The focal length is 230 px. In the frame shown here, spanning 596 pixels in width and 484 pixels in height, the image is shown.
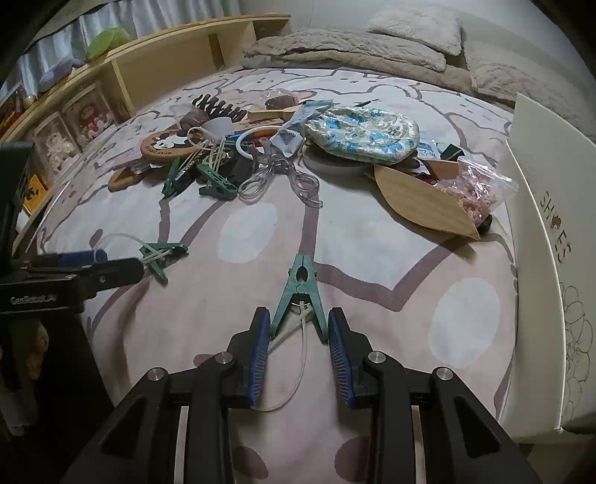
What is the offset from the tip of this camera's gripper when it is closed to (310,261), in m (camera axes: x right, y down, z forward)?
(0.005, -0.033, 0.009)

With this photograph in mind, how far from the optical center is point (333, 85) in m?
0.475

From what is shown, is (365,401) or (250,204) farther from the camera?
(250,204)

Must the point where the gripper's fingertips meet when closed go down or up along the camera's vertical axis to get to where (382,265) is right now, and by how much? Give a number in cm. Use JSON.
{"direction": "up", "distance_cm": 3.1}

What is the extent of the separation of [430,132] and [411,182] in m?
0.198

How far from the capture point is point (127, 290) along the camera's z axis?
151 millimetres

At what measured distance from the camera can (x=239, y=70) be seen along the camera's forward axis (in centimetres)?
76.1

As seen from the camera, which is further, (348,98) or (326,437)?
(348,98)

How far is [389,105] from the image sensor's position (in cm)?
34.0

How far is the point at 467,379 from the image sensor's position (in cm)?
8.4

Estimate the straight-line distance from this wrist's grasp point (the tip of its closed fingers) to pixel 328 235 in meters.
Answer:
0.063

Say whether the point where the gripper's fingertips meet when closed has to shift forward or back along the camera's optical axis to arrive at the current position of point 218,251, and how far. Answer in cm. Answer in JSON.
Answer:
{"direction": "forward", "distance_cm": 3.5}

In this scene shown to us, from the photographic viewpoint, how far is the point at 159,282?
15.2 cm

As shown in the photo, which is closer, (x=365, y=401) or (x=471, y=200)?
(x=365, y=401)

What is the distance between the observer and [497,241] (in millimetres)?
136

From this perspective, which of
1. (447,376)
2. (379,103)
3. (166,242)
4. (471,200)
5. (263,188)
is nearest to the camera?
(447,376)

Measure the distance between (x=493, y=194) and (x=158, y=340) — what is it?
0.264m

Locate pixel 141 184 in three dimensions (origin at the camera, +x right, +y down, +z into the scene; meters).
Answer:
(-0.222, -0.100, 0.254)

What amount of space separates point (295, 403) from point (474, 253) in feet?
0.502

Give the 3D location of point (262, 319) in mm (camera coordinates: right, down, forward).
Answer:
(-18, 31, 109)

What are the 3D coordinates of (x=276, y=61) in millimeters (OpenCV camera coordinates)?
(-99, -806, 695)

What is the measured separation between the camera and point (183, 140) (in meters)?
0.266

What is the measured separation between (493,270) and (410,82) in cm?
67.4

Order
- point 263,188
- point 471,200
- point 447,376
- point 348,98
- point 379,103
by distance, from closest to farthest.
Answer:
point 447,376 → point 471,200 → point 263,188 → point 379,103 → point 348,98

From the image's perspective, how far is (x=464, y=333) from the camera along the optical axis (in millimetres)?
101

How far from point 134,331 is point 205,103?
33.6 centimetres

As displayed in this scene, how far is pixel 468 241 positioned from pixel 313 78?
668 mm
